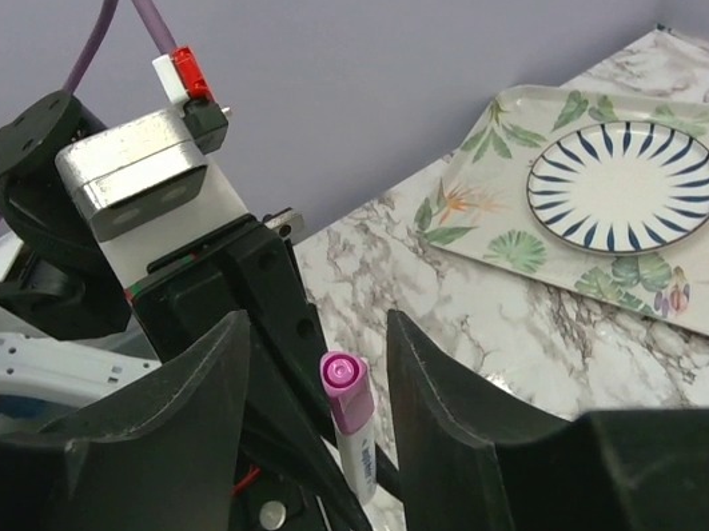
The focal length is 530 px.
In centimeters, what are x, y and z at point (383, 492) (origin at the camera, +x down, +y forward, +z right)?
(22.9, 53.3, 2.9)

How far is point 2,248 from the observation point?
13.05 inches

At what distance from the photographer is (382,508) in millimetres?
525

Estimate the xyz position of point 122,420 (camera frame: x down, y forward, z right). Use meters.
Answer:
(0.022, 0.074, -0.033)

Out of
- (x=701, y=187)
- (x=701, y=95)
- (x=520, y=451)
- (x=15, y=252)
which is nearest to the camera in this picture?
(x=520, y=451)

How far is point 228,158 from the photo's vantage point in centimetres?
67.7

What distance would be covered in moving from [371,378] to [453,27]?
1.504ft

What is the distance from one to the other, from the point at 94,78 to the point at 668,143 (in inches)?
26.15

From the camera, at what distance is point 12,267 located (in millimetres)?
318

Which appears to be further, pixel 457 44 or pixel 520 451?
pixel 457 44

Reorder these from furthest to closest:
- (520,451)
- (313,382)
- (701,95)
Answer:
(701,95) > (313,382) > (520,451)

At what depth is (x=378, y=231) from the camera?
73.4cm

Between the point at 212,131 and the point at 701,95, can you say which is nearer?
the point at 212,131

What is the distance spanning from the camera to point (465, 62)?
2.364ft

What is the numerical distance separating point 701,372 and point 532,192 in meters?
0.268

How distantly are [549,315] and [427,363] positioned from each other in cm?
51.9

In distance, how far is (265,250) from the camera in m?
0.203

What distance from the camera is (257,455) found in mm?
223

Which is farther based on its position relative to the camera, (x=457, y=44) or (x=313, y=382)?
(x=457, y=44)

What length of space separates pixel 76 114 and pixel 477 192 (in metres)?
0.560

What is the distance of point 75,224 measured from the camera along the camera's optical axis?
0.237m

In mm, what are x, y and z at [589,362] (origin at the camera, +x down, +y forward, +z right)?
(98, 537, 237)

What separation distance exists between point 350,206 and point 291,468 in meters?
0.626
